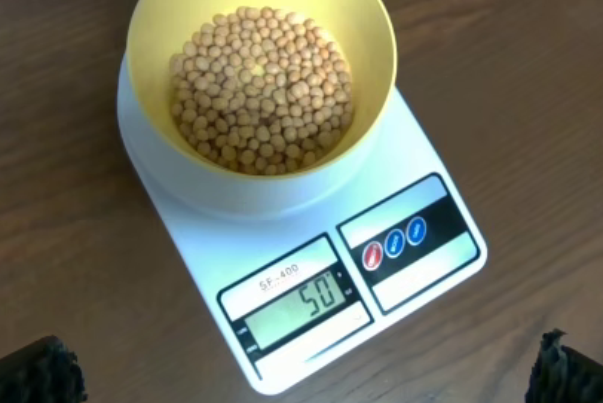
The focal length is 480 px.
Report the distance the scale seen at x=320, y=277 lies ahead of the fingertips along the gripper's heading. Tell me briefly.

About 14.2cm.

How far forward along the gripper's axis does the bowl seen at x=260, y=24 sit relative to the gripper's fingertips? Tell me briefly.

Looks like 19.7cm.

Report the horizontal and vertical correction that brings the gripper in line with the bowl seen at x=260, y=24. Answer in a sentence.

Correction is 2.4cm left and 4.5cm up.

How far is the scale seen at x=320, y=277 displaced sideways from the gripper fingers? Tell me briefly.

Best guess: 0.7cm right.

